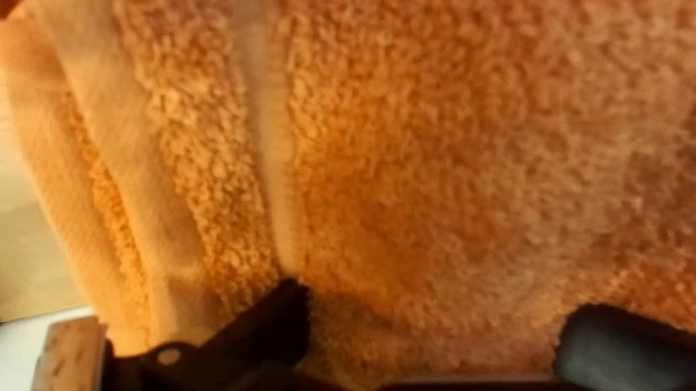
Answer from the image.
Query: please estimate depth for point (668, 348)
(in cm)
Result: 10.1 centimeters
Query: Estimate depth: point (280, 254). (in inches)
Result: 5.0 inches
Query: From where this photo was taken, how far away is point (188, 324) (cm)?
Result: 13.3 centimeters
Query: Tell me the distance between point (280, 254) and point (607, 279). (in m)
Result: 0.077 meters
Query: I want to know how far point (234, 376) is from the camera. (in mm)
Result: 92 millimeters
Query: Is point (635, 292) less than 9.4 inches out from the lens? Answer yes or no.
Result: yes
